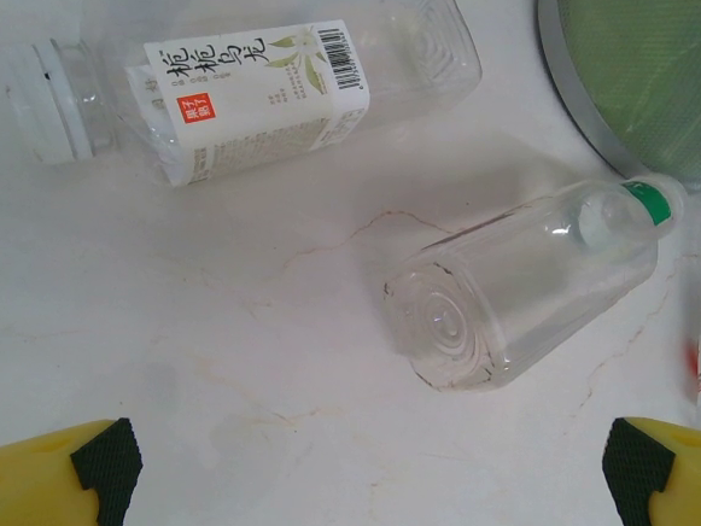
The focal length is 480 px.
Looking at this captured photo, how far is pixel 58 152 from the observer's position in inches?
6.36

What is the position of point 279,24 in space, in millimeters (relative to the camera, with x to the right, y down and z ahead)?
(-36, -122, 243)

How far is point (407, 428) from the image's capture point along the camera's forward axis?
218 mm

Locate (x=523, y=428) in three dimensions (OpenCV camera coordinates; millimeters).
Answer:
(90, 87, 244)

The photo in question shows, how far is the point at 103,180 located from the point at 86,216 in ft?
0.054

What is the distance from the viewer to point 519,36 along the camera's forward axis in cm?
32.0

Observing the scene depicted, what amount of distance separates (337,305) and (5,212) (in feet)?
0.439

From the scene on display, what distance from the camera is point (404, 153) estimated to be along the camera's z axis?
25.5cm

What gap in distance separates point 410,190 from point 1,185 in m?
0.178

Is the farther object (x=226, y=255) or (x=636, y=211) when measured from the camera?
(x=636, y=211)

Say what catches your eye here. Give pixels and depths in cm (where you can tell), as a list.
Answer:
- clear green-capped bottle (523, 279)
- white-capped bottle (257, 79): 17.5 cm
- bench (216, 399): 18.9 cm

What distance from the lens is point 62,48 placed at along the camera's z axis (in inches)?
6.17

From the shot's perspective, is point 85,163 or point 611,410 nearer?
point 85,163

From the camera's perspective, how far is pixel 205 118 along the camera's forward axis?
0.545 ft

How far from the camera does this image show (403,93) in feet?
0.870

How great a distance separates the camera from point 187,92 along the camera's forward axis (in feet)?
0.538

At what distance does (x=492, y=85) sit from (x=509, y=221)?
13.6cm

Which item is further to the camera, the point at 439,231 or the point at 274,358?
the point at 439,231
